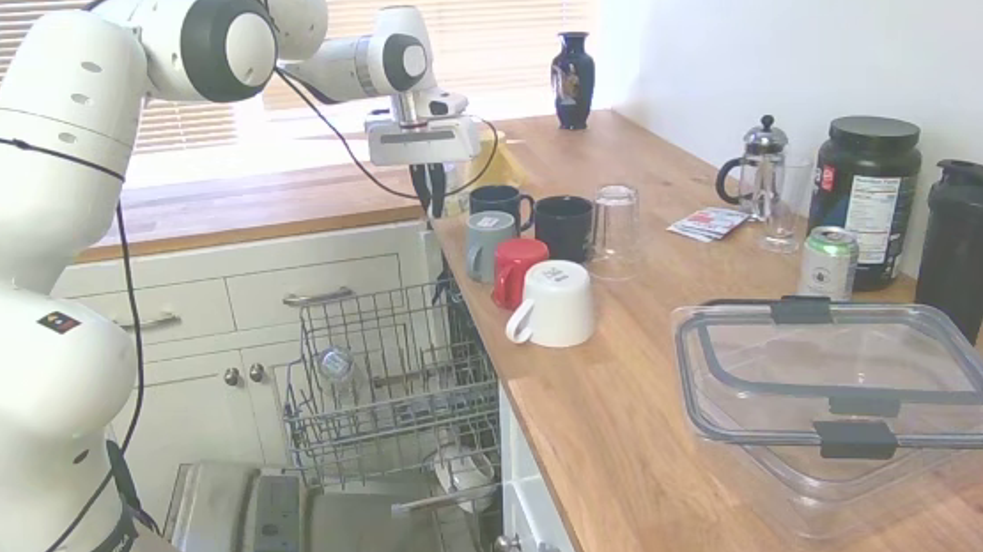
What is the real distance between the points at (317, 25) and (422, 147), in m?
0.36
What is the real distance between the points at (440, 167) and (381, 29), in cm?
25.0
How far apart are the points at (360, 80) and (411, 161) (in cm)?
19.6
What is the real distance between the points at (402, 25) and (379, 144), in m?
0.22
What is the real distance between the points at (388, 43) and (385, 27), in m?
0.05
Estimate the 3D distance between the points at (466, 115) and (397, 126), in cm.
12.1
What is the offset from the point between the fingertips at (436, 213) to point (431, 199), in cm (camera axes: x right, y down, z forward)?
-0.9, -2.5, -0.6
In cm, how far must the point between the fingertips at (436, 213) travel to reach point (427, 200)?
3.0
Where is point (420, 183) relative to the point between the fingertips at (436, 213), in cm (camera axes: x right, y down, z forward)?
-2.6, -5.1, -2.3
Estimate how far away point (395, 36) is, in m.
1.02
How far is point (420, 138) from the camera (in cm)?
115.5
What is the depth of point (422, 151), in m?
1.16
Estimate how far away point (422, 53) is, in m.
1.06
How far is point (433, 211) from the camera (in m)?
1.21
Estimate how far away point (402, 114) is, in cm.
111.9
